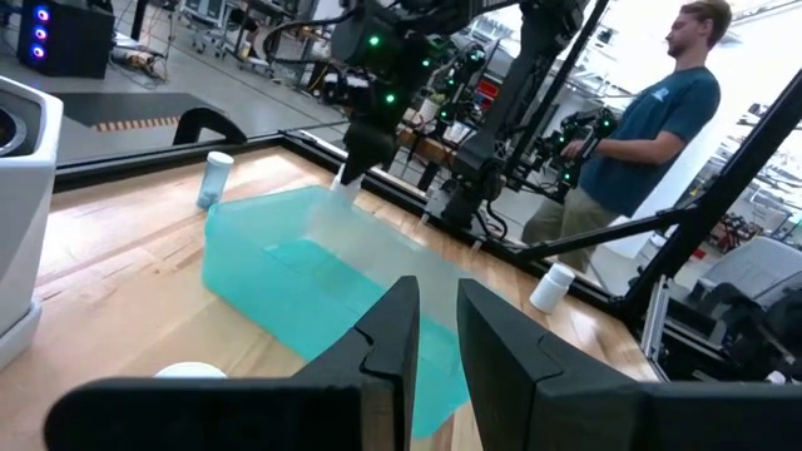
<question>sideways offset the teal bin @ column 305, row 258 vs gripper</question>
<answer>4.9 inches left</answer>
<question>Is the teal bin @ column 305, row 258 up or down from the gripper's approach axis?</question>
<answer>down</answer>
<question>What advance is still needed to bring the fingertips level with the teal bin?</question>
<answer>12.8 inches</answer>
